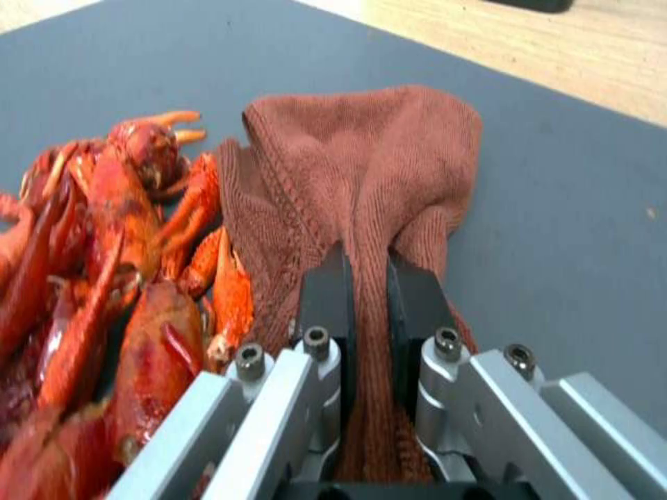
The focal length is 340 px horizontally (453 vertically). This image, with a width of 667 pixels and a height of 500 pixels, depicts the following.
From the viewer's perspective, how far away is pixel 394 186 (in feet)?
0.463

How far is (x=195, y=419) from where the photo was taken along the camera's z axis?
0.067 m

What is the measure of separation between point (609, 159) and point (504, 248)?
9.2 cm

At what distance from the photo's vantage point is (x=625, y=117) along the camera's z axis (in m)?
0.210

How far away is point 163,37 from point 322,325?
31.9cm

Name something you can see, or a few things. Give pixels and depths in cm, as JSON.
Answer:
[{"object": "towel", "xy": [361, 166], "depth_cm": 15.7}]

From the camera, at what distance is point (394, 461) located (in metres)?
0.100

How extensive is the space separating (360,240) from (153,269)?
86 mm

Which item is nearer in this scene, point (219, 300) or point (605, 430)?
point (605, 430)

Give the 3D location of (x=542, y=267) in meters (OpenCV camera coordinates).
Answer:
(0.090, 0.005, 0.146)

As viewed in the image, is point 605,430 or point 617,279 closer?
point 605,430

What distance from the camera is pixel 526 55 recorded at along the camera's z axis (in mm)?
265

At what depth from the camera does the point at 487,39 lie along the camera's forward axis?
284 mm

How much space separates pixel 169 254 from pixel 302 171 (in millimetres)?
64

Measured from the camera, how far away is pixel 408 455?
0.099 meters

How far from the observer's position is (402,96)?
178mm

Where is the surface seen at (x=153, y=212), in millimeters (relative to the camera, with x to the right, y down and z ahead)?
(-83, -14, 155)

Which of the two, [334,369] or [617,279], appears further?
[617,279]
